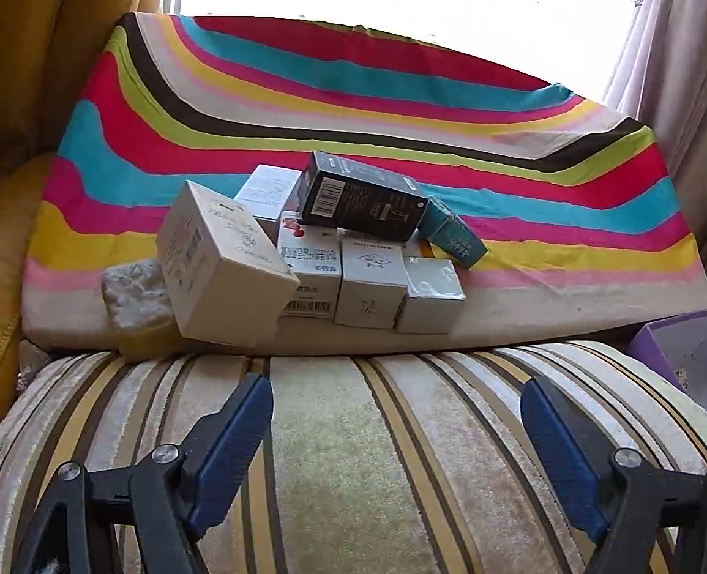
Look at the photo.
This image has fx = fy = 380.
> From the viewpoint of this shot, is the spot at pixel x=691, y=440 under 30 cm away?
yes
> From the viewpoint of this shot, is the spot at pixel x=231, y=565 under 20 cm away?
yes
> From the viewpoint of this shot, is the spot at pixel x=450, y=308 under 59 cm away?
yes
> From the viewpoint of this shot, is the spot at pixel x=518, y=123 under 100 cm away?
yes
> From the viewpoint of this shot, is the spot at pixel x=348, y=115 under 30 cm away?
no
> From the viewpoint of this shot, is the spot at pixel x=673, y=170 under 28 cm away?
no
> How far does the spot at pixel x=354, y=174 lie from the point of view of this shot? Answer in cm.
24.1 cm
